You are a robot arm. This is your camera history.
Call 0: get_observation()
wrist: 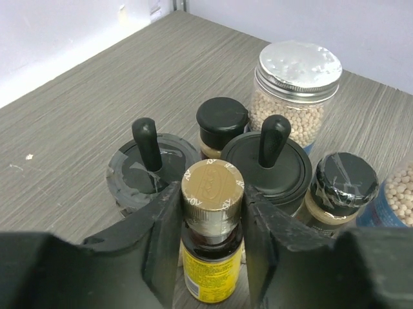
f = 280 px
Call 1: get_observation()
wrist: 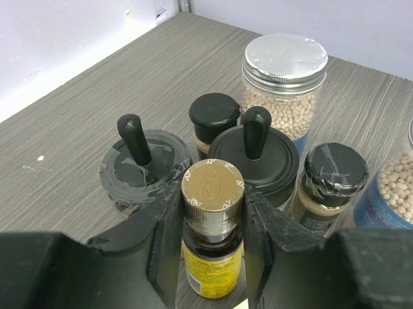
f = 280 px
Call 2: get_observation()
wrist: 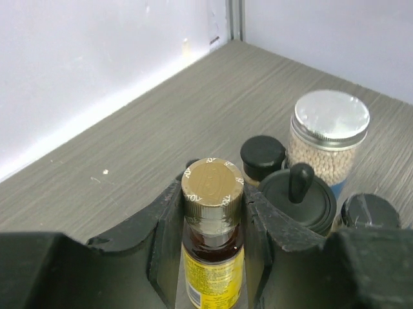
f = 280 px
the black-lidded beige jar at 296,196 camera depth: 200 mm
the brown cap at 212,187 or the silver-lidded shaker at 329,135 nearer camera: the brown cap
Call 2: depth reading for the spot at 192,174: 126 mm
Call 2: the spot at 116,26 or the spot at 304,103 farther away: the spot at 116,26
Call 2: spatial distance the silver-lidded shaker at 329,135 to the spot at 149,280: 171 mm
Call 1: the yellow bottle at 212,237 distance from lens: 136 mm
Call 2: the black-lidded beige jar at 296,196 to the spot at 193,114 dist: 292 mm
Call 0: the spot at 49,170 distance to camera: 315 mm
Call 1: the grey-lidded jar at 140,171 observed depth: 183 mm
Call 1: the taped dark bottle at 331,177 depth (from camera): 174 mm
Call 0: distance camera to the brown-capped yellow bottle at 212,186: 122 mm
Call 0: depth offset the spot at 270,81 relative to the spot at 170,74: -244 mm
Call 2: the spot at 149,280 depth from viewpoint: 75 mm
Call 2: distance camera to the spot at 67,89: 442 mm
